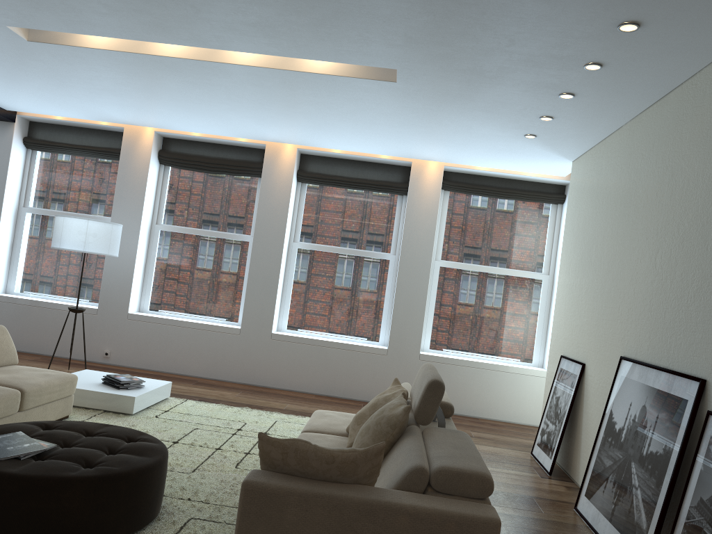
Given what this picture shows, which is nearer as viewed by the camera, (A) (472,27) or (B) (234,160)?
(A) (472,27)

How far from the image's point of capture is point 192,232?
26.5 ft

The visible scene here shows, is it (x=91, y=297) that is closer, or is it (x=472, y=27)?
(x=472, y=27)

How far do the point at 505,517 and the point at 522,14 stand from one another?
3123mm

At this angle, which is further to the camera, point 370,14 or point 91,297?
point 91,297

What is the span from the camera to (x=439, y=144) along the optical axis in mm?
6547

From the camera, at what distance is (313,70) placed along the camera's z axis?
4836mm

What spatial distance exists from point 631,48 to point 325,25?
186cm

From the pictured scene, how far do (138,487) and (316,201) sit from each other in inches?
213

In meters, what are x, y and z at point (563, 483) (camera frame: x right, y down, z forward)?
(1.71, 1.78, 5.08)

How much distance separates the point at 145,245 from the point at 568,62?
585cm

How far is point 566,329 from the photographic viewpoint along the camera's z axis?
235 inches

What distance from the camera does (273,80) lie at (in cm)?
514

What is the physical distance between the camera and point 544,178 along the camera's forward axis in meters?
7.53

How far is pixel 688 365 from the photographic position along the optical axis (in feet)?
11.5

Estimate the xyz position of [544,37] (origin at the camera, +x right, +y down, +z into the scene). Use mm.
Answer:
(1120, -1364, 3672)

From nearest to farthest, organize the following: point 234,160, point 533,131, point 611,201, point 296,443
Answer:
point 296,443 → point 611,201 → point 533,131 → point 234,160

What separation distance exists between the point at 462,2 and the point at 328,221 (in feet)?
15.8

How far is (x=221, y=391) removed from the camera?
702 centimetres

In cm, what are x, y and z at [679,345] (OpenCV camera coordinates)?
(191, 47, 364)

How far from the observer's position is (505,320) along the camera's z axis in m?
7.81

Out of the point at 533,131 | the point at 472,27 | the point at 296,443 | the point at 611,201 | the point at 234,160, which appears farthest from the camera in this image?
the point at 234,160

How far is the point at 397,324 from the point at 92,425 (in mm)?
4409
